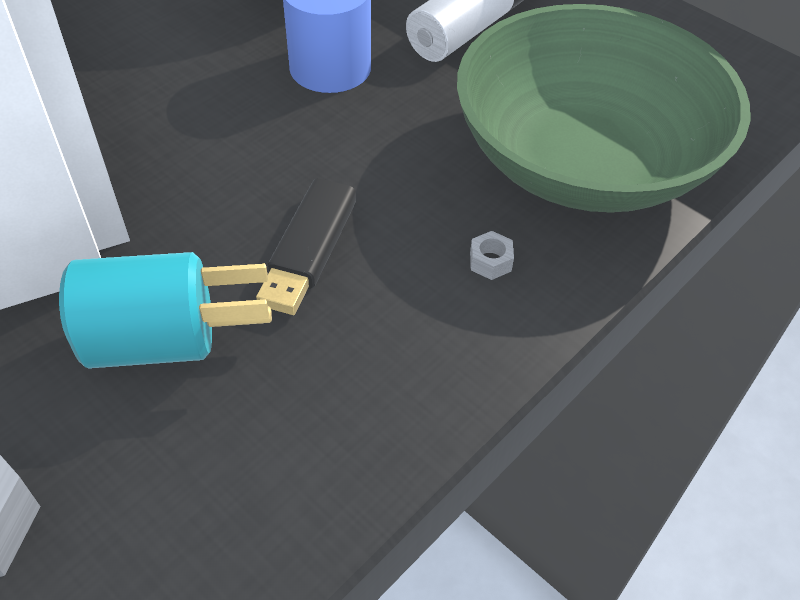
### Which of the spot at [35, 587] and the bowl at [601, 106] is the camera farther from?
Looks like the bowl at [601, 106].

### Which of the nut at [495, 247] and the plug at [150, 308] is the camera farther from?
Looks like the nut.

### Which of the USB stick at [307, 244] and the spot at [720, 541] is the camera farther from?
Looks like the spot at [720, 541].

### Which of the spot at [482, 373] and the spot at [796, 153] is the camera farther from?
Looks like the spot at [796, 153].

